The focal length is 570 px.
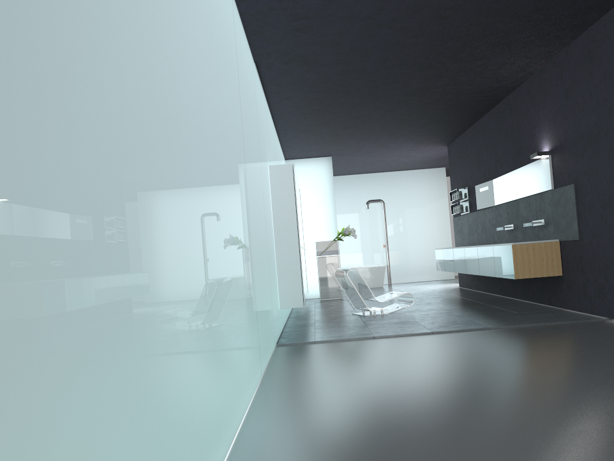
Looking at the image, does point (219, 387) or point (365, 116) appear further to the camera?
point (365, 116)

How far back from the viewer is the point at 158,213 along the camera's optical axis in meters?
2.26

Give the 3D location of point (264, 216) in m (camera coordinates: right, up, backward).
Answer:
(-0.55, 0.18, -7.29)

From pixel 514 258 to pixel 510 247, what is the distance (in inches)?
7.4

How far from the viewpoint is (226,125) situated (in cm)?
446

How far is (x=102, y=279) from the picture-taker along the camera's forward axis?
5.28 feet

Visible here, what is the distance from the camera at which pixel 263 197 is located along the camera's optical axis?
24.4ft

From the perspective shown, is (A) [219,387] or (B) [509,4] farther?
(B) [509,4]

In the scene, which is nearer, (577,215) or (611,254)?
(611,254)

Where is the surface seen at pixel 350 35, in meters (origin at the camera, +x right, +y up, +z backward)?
(0.54, 2.39, -7.01)

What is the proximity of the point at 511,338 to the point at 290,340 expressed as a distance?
2881 millimetres

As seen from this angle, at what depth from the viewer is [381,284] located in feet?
58.1

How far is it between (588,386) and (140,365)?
3.60 metres

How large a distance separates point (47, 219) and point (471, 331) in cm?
674

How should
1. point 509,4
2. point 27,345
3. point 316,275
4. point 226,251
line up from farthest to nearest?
point 316,275, point 509,4, point 226,251, point 27,345

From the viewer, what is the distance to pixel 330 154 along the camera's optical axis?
591 inches

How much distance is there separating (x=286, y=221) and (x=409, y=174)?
36.6 feet

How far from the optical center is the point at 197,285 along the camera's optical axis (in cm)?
287

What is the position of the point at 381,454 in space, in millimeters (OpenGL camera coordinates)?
(420, -1252, -3133)

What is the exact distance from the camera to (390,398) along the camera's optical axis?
14.2 feet

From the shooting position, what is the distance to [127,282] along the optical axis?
1817 mm

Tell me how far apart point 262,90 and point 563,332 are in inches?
216

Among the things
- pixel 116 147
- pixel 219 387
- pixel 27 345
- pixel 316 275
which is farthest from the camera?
pixel 316 275
